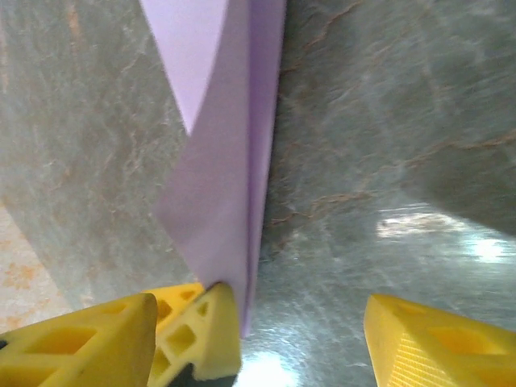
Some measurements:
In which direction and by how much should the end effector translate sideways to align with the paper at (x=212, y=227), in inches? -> Left by 0.9 inches
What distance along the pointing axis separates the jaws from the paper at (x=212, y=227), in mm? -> 51 millimeters
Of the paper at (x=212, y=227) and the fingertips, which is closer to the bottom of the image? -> The fingertips
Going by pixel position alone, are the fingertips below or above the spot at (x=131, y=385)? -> Above
